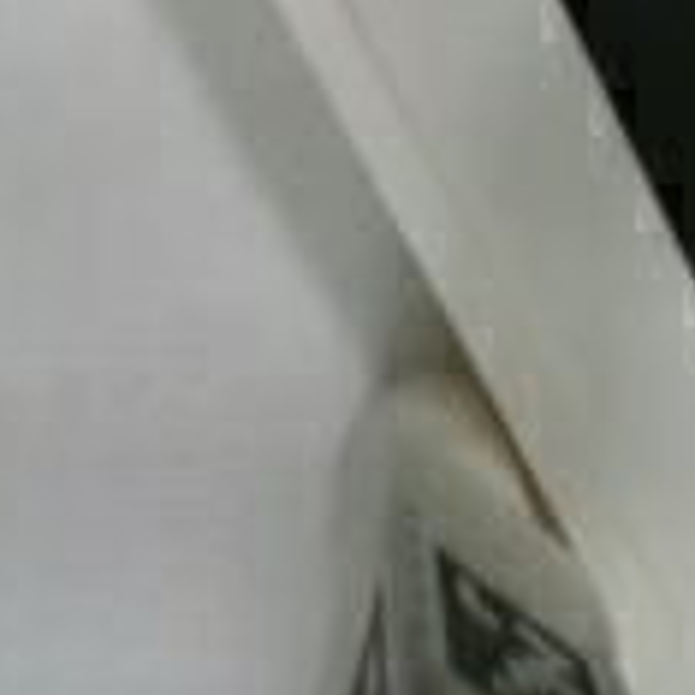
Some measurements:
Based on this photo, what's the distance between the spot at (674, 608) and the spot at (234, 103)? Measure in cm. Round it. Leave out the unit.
8

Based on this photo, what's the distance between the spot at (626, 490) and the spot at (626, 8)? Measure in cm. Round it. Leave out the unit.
5

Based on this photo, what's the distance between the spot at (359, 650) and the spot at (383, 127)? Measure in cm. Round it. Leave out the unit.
4

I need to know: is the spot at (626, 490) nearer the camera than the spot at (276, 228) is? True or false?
True

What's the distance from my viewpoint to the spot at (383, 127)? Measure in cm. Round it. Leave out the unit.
12

